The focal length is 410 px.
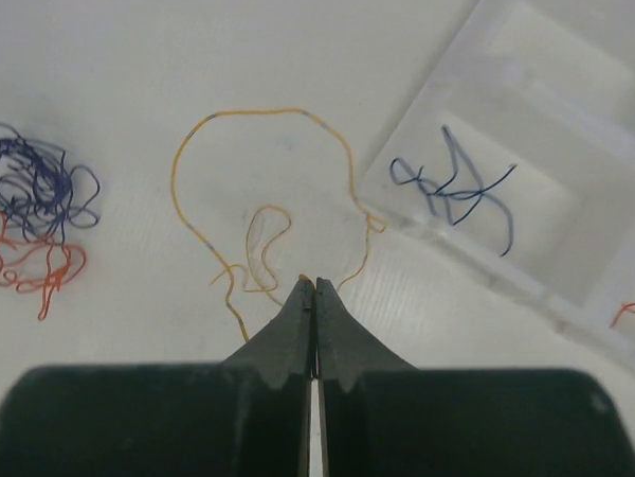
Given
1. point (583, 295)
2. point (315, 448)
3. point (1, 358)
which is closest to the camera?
point (315, 448)

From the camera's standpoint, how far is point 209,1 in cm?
35.9

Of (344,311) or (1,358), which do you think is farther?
(1,358)

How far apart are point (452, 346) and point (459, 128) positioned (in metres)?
0.18

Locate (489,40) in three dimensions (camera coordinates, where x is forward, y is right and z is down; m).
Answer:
(0.323, 0.136, -0.156)

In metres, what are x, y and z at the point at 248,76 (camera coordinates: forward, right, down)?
(0.356, -0.060, -0.140)

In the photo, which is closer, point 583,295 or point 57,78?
point 583,295

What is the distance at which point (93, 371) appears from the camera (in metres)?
0.03

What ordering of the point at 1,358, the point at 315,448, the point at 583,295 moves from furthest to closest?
the point at 1,358 → the point at 583,295 → the point at 315,448

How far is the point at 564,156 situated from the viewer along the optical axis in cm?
31.3

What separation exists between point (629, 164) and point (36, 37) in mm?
483

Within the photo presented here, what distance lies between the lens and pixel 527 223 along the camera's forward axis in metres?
0.35

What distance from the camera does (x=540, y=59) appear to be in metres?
0.36

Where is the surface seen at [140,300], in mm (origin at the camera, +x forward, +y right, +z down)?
(348, -150, 52)

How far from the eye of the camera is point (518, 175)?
350mm

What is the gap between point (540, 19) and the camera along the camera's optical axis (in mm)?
359

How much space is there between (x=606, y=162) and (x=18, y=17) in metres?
0.49

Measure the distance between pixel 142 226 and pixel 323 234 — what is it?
0.15m

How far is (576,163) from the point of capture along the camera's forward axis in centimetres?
31.2

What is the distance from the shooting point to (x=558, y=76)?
35.7cm

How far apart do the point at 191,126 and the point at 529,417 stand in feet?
1.19

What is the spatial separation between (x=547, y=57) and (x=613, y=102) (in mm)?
69
